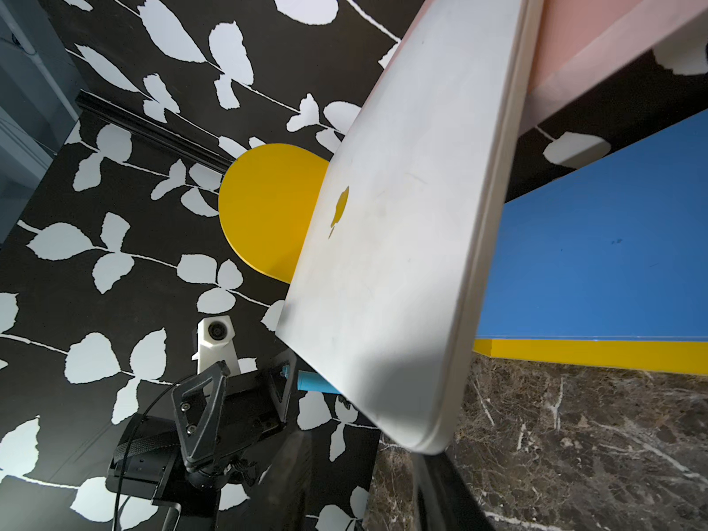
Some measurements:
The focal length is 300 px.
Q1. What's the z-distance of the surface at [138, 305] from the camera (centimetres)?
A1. About 68.5 cm from the camera.

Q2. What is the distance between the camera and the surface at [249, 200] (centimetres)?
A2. It's about 43.6 cm away.

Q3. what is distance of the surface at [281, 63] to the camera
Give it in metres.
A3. The camera is 0.485 m from the surface at [281, 63].

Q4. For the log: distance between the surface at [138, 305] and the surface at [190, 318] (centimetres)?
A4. I get 10.9 cm.

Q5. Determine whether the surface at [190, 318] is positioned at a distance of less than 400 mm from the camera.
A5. nope

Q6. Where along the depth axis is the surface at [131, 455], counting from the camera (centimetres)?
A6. About 29.6 cm.

